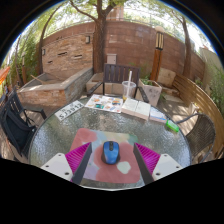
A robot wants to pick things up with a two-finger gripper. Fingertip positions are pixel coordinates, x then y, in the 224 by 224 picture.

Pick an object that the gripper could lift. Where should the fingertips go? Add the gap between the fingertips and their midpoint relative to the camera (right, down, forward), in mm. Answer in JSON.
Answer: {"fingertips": [[97, 153], [122, 152]], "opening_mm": 85, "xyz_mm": [-6, 144, 278]}

